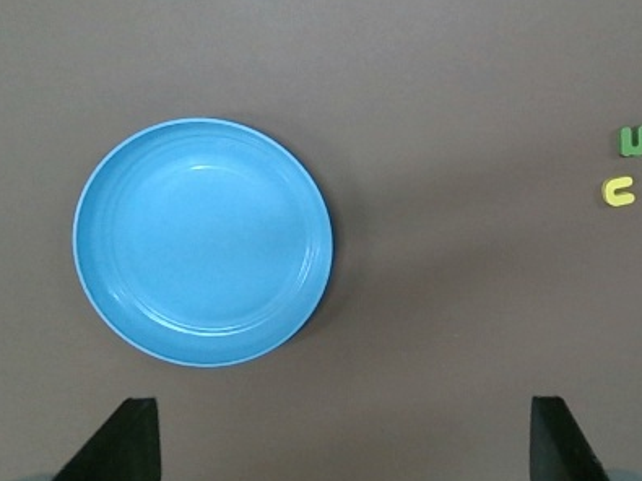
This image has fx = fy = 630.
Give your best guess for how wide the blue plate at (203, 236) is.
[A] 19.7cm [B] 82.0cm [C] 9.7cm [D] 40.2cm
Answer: [A] 19.7cm
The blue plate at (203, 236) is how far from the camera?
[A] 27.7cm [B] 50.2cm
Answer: [B] 50.2cm
